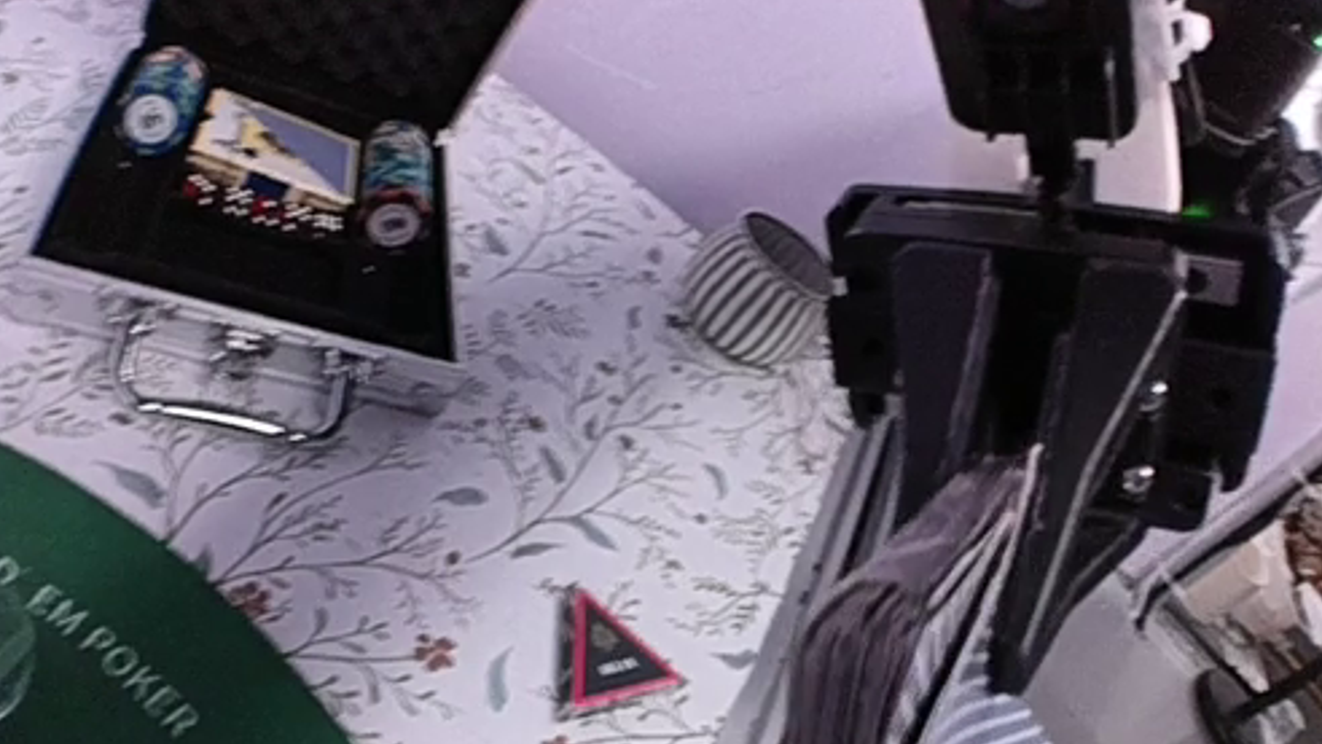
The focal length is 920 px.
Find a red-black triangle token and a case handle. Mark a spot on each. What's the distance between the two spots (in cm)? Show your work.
Red-black triangle token: at (605, 667), depth ≈ 37.4 cm
Case handle: at (135, 326), depth ≈ 31.2 cm
Gap in the image plane ≈ 22.9 cm
Depth gap = 37.4 - 31.2 = 6.2 cm
Distance = sqrt(gap in the image plane^2 + depth gap^2) = sqrt(22.9^2 + 6.2^2) = 23.7 cm
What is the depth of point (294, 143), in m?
0.436
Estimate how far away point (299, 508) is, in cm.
34.3
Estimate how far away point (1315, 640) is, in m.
1.052
